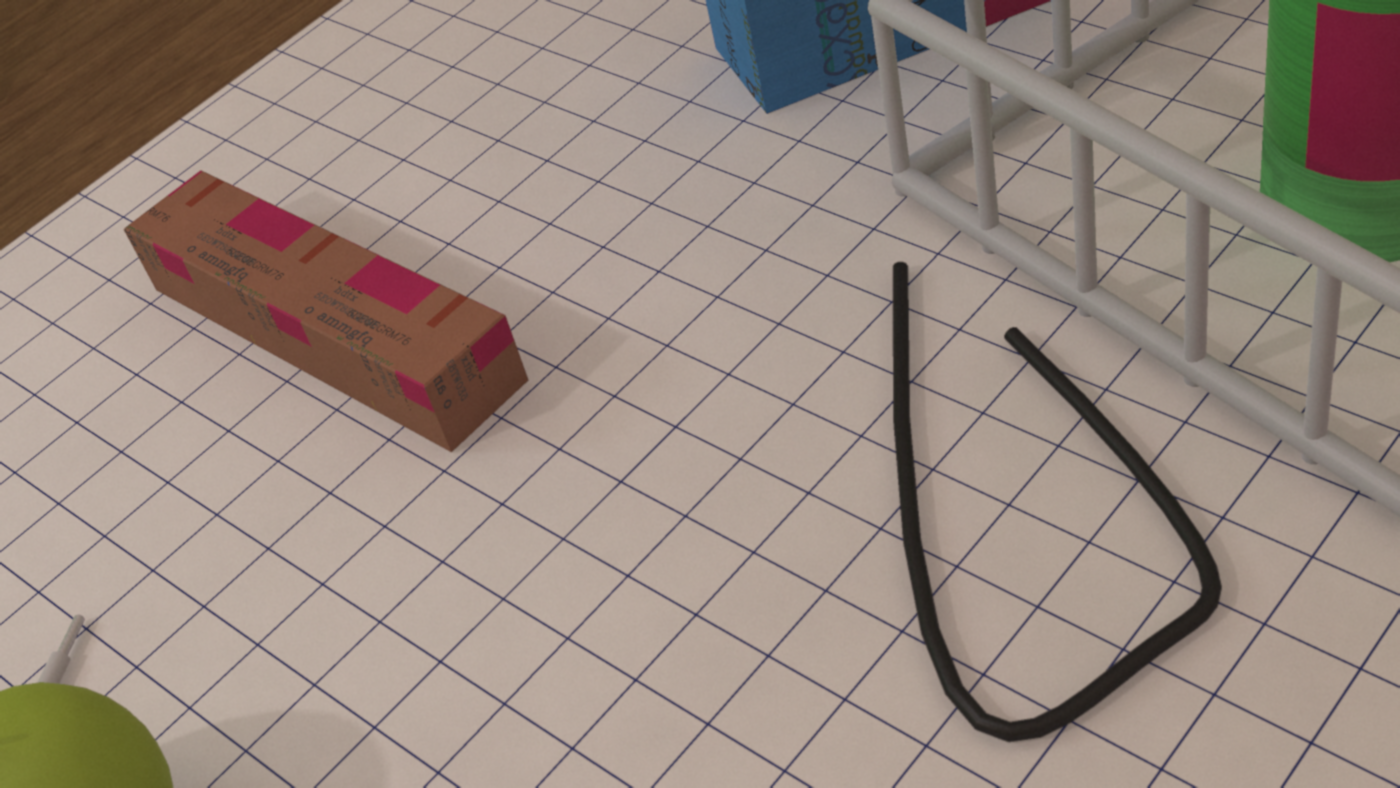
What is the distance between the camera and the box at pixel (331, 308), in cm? 70.1
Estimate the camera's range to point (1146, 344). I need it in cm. 64.7
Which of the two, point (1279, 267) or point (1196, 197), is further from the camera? point (1279, 267)
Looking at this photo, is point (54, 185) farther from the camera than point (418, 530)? yes
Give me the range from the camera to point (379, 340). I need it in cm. 68.3
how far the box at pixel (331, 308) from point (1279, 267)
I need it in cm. 36.5
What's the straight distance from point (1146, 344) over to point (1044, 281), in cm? 5.2
